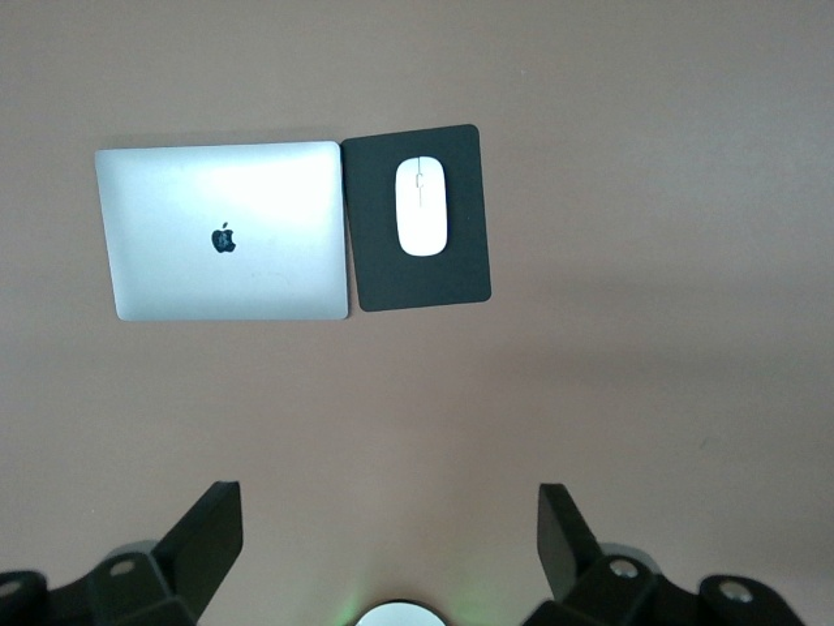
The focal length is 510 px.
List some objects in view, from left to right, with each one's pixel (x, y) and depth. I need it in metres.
- silver laptop: [253, 231], 0.612 m
- black mouse pad: [387, 277], 0.623 m
- white computer mouse: [421, 208], 0.592 m

